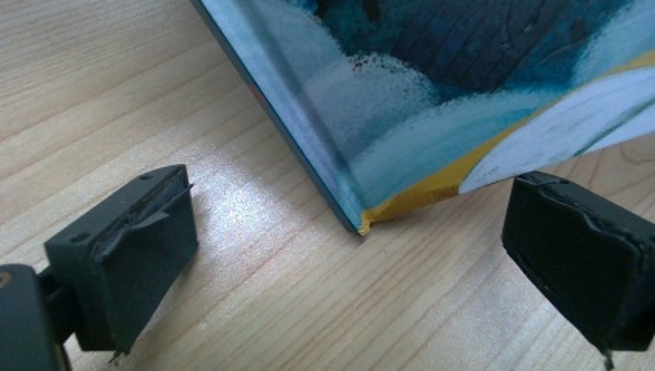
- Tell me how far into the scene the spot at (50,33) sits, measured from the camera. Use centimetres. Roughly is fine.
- 11 centimeters
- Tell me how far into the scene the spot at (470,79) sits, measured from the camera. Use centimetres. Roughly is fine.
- 8 centimeters
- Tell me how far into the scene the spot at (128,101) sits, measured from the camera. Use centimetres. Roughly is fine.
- 11 centimeters
